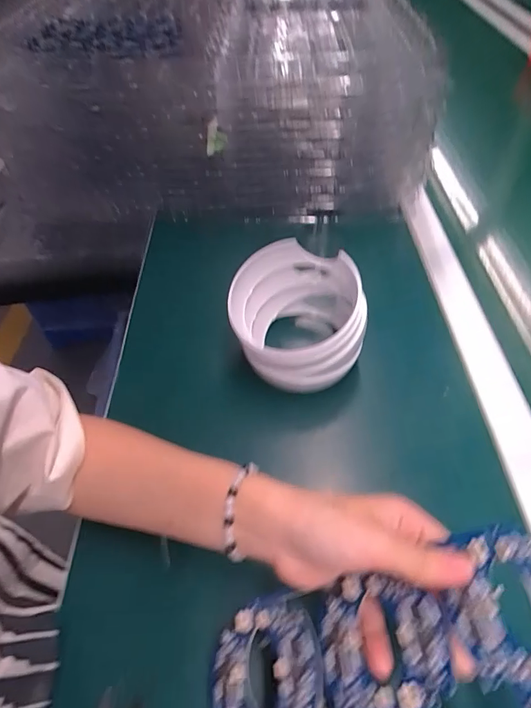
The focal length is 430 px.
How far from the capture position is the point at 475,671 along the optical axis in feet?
0.649

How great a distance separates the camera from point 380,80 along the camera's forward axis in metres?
0.496

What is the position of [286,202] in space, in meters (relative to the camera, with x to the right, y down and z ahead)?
(0.027, -0.201, 0.570)

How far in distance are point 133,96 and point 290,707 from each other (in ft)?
1.808

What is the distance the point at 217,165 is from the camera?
1.758 feet

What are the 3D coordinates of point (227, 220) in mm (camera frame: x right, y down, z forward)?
(-52, -182, 585)

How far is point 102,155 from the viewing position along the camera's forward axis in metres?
0.525

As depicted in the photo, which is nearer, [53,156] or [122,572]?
[122,572]

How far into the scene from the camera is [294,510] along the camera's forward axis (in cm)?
23.9

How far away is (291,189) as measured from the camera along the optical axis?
55.6cm

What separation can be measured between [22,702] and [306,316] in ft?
1.239

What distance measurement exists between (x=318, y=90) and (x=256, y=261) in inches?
9.28

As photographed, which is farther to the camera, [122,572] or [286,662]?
[122,572]

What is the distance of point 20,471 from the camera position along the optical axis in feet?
0.925

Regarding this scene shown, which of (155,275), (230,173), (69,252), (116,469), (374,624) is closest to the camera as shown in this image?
(374,624)

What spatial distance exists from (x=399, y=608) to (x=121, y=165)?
0.542 meters

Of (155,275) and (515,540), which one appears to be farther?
(155,275)

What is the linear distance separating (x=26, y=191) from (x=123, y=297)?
2.003ft

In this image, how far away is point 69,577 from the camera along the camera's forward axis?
1.019ft

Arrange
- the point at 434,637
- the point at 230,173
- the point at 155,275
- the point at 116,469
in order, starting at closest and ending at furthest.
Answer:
the point at 434,637 < the point at 116,469 < the point at 230,173 < the point at 155,275

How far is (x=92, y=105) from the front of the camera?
0.485 meters

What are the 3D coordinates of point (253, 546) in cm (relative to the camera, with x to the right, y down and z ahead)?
(-0.7, 11.4, 25.6)

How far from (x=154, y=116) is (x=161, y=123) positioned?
0.036ft
